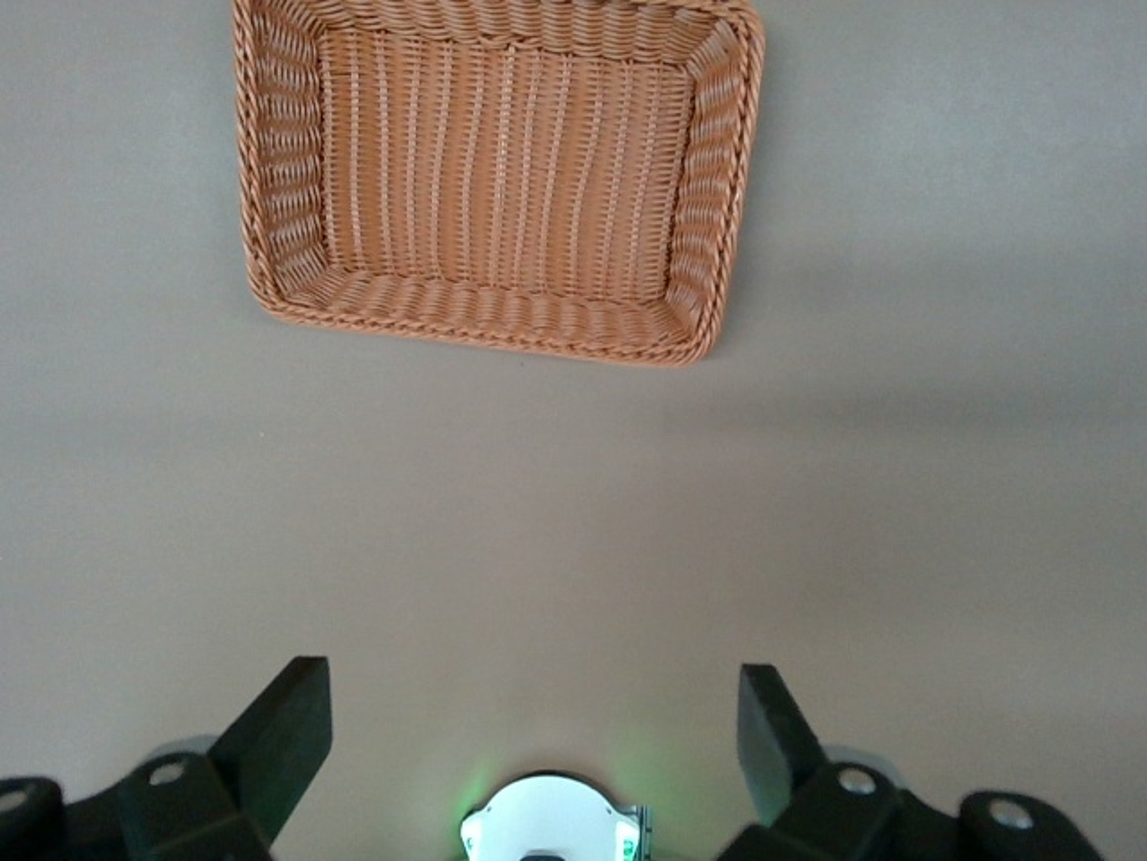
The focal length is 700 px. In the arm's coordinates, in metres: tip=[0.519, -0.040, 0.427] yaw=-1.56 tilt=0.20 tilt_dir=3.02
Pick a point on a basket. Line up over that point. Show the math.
Basket: at (511, 174)
Spot straight below the gripper: (579, 364)
Gap right in the picture ≈ -0.048 m
Gap up in the picture ≈ 0.149 m
Picture right, in the arm's axes = (cos(yaw), sin(yaw)) = (cos(-1.56), sin(-1.56)) = (0.011, -1.000)
Picture up, in the arm's axes = (-sin(yaw), cos(yaw)) = (1.000, 0.011)
Move = gap right × picture right + gap up × picture up = -0.048 × (0.011, -1.000) + 0.149 × (1.000, 0.011) = (0.148, 0.050) m
New position = tip + move = (0.519, -0.040) + (0.148, 0.050) = (0.667, 0.010) m
Length of the move = √(0.148² + 0.050²) = 0.156 m
Already lined up (within 0.02 m)? 0.156 ≥ 0.02, so no
